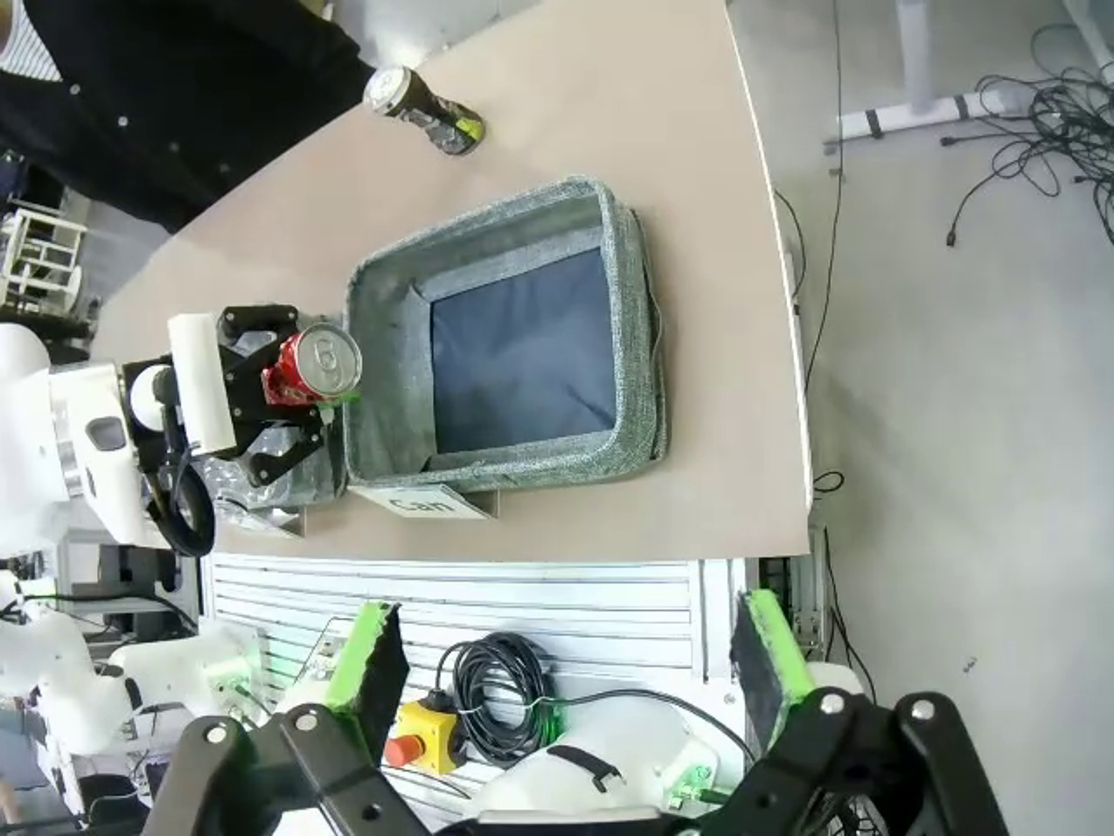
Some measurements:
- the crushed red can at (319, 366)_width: 4.9 cm
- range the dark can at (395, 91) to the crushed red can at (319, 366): 30.3 cm
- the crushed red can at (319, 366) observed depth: 40.4 cm
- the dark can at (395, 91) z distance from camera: 52.2 cm
